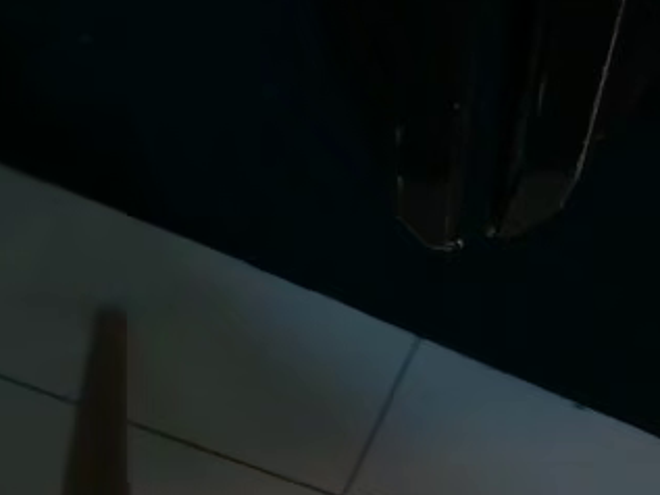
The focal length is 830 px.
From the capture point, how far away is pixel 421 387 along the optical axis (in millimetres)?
760

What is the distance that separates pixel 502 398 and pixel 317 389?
0.572 feet

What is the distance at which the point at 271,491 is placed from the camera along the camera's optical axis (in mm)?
786

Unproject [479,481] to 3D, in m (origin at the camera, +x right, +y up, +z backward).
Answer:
(0.147, -0.230, -0.784)

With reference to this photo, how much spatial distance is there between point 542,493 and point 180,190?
44.9 cm

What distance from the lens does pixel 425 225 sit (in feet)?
0.304

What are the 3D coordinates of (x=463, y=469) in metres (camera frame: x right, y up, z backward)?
(0.130, -0.216, -0.781)

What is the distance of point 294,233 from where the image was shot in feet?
2.374

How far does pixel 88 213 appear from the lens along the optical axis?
717 mm

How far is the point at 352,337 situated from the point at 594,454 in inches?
10.51

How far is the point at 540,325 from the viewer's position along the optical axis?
743mm

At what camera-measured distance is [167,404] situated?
0.762 metres

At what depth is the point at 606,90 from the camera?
0.241ft

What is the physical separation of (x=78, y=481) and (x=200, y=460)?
282 mm

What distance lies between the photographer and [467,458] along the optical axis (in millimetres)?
778

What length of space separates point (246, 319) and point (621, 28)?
0.685m

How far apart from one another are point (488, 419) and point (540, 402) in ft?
0.170

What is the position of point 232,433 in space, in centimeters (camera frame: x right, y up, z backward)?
(-9.0, -17.5, -77.0)
